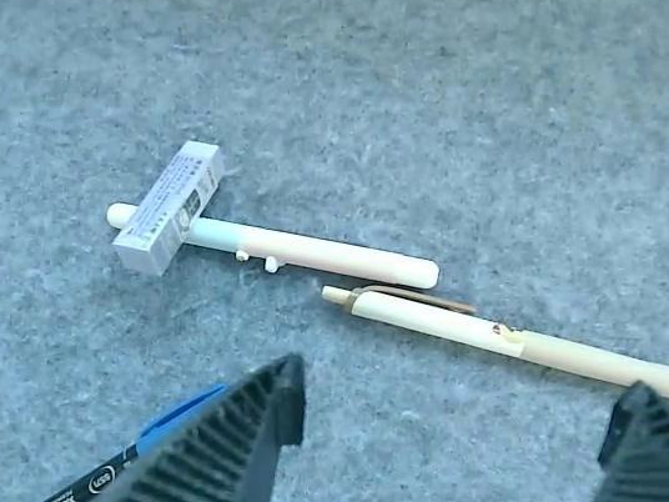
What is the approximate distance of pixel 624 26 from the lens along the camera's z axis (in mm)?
245

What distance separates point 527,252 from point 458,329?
1.70 inches

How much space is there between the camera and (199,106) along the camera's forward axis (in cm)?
25.8

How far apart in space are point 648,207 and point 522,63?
0.265ft

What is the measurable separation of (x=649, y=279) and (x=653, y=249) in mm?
12

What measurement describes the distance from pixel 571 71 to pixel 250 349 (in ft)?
0.582

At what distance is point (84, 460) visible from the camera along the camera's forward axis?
21.4 centimetres

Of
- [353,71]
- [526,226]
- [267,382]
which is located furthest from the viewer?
[353,71]

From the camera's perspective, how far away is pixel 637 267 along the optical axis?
212mm

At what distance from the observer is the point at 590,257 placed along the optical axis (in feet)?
0.706

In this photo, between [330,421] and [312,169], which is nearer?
[330,421]

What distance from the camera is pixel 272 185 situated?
0.241 meters

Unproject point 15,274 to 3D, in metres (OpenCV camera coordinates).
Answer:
(-0.135, 0.010, 0.242)

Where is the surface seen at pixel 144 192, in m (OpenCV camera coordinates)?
(-0.083, -0.025, 0.247)

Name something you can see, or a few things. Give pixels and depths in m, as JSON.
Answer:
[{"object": "block", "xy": [171, 206], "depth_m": 0.211}, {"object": "white stick", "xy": [318, 251], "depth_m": 0.219}, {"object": "cream pen", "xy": [516, 341], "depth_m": 0.199}]

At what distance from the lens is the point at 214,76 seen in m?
0.262

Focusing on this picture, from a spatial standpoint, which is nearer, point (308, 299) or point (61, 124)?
point (308, 299)

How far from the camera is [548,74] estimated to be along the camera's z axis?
0.242 meters
